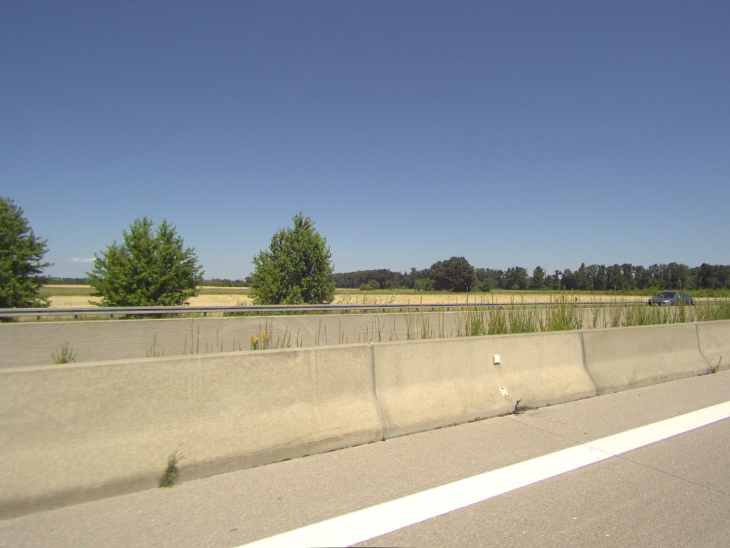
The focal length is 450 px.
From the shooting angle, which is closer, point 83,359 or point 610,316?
point 83,359

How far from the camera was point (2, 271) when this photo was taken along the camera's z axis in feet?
67.1

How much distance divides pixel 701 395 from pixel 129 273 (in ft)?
80.5

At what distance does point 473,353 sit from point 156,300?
22513 mm

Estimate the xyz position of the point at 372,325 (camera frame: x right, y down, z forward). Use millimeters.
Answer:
(119, 783, 7064)

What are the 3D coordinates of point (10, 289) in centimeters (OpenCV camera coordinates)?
(-1622, 69, 2045)

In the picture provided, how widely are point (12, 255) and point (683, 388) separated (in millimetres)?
25606

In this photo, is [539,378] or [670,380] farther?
[670,380]

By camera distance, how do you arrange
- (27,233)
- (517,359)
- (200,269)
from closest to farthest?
(517,359) → (27,233) → (200,269)

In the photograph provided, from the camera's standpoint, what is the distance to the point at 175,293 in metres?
25.2

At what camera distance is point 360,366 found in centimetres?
435

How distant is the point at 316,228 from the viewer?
29.2 meters

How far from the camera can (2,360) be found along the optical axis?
4.57 meters

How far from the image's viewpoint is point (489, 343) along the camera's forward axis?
5.34m

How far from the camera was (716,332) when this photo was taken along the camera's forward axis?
870 centimetres

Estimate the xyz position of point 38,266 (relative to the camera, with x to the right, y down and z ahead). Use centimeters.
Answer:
(-1677, -40, 2299)

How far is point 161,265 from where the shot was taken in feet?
79.6

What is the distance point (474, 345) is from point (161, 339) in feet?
12.2

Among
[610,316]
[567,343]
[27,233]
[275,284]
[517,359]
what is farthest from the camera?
[275,284]

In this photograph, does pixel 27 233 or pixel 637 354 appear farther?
pixel 27 233

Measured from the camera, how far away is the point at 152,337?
5363mm

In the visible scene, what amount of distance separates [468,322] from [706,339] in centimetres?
466

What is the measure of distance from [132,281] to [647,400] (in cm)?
2368
